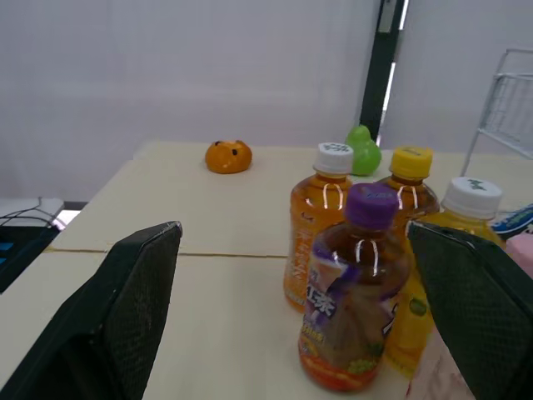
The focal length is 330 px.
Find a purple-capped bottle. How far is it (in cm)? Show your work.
Location: (355, 292)
Edge pixels: (309, 271), (396, 300)
Span in the image = √((396 - 309)² + (300 - 271)²) = 92 px
Physical span ≈ 5.4 cm
Depth = focal length · physical span / span in the image = 330 · 5.4 / 92 = 19.4 cm
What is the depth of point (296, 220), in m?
0.264
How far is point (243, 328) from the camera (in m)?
0.287
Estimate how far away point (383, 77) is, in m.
0.787
